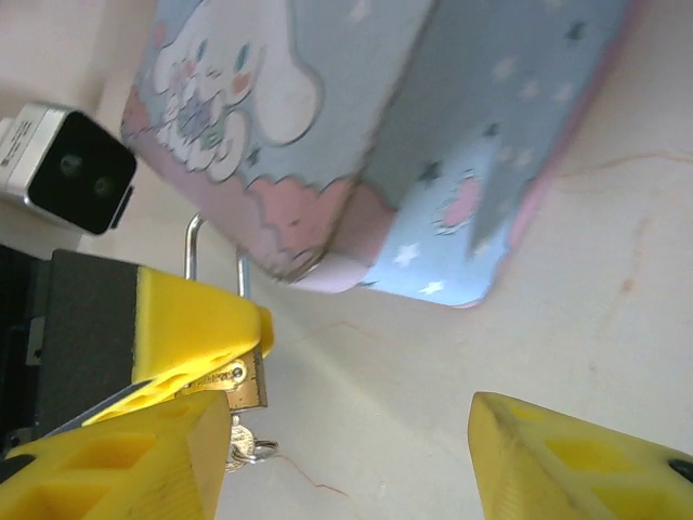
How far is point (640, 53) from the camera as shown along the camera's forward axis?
0.376 ft

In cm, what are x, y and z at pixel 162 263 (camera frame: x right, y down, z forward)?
(-14.0, 0.3, 32.8)

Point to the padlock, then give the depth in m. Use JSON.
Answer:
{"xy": [243, 379], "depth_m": 0.137}

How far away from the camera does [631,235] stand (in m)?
0.109

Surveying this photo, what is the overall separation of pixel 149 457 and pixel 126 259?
369 millimetres

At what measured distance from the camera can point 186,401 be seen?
0.276ft

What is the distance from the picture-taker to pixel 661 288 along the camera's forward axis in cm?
10.3

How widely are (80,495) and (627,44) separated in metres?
0.160

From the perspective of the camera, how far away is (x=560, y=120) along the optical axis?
11.8 cm

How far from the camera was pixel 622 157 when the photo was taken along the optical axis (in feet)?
0.373

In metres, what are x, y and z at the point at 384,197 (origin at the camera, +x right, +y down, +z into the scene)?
(0.008, -0.012, 0.084)

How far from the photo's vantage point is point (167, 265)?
32.0cm

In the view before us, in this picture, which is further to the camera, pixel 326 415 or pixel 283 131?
pixel 326 415

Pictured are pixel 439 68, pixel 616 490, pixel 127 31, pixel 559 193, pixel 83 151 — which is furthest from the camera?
pixel 127 31

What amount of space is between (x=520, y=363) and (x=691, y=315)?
43mm

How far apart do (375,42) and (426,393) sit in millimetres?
110

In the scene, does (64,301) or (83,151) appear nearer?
(64,301)

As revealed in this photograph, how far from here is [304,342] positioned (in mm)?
193
